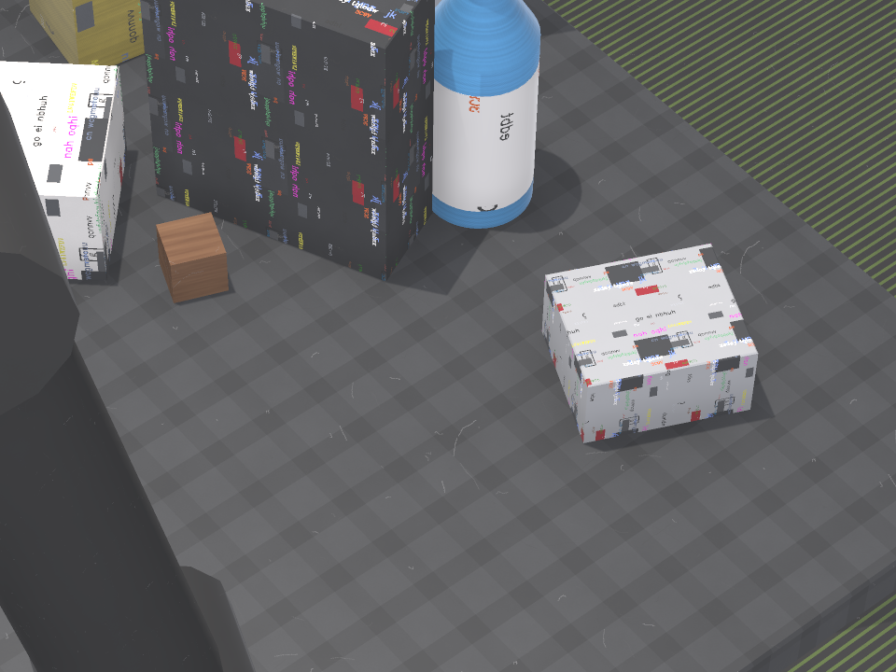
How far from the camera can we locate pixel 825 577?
65.86 inches

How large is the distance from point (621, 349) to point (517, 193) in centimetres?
15.8

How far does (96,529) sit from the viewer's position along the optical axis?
1273 mm

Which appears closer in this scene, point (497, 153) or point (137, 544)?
point (137, 544)

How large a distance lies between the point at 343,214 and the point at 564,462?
0.197 meters

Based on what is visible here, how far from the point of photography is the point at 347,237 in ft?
5.879

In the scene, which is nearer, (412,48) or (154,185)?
(412,48)

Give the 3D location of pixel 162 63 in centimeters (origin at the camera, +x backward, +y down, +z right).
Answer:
(-175.6, -15.6, -16.3)

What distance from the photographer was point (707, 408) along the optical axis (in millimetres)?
1735

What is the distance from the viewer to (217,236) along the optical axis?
1.783 m

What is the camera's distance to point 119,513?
4.207 feet

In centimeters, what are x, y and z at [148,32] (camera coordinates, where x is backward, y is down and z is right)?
(-174.2, -17.2, -16.9)

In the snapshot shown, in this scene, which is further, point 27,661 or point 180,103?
point 180,103

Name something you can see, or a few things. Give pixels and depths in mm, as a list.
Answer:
- cube (192, 257): 1772 mm

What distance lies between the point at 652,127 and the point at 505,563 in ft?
1.128

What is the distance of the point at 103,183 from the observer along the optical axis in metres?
1.768

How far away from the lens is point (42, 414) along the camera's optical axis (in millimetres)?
1208

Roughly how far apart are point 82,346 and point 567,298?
282mm
